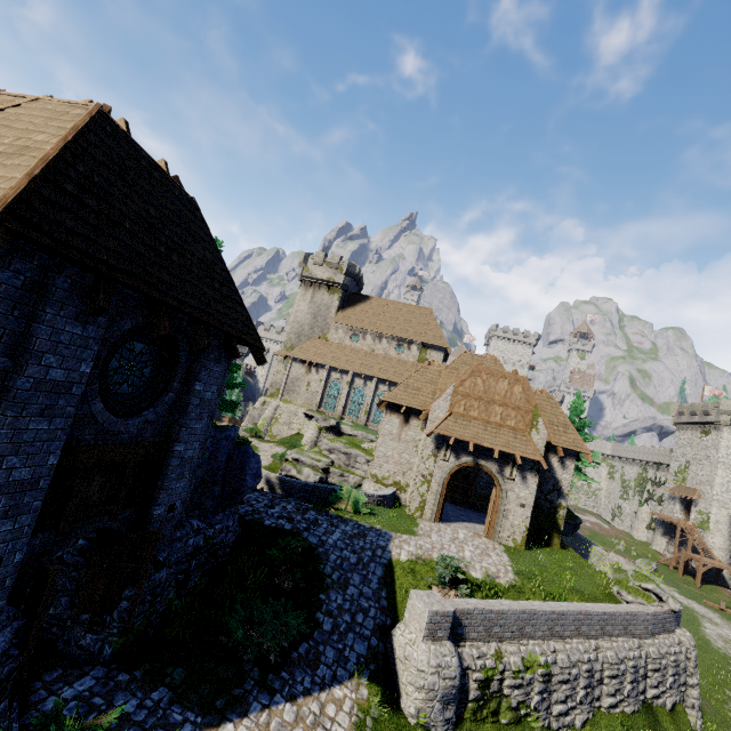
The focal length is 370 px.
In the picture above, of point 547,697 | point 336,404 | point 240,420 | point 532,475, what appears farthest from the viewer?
point 240,420

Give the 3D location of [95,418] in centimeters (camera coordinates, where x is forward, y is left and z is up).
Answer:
(663, 490, -96)

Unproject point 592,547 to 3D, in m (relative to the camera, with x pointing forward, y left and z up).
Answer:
(23.64, -14.66, -11.78)

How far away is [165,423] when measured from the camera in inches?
332

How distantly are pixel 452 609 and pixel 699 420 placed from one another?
62.0m

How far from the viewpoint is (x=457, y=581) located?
1384 centimetres

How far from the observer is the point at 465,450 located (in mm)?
20484

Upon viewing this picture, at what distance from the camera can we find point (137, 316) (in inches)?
273

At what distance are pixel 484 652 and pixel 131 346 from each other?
13.1m

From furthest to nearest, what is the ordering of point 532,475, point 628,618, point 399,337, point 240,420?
point 240,420 > point 399,337 > point 532,475 > point 628,618

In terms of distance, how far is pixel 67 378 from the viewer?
18.5 ft

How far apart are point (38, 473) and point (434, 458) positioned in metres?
17.9

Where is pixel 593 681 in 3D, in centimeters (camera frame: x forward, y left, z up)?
(1301, -811, -1124)

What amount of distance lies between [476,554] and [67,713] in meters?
14.6

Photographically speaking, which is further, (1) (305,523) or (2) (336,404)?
(2) (336,404)

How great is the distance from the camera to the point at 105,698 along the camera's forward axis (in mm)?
6875

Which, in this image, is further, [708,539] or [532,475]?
[708,539]

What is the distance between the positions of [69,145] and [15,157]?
0.76 m

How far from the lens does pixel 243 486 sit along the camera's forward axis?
1241 centimetres

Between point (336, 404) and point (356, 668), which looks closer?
point (356, 668)

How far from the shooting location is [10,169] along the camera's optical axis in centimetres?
489

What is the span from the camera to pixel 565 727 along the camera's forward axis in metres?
12.2

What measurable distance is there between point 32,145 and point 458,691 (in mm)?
15312
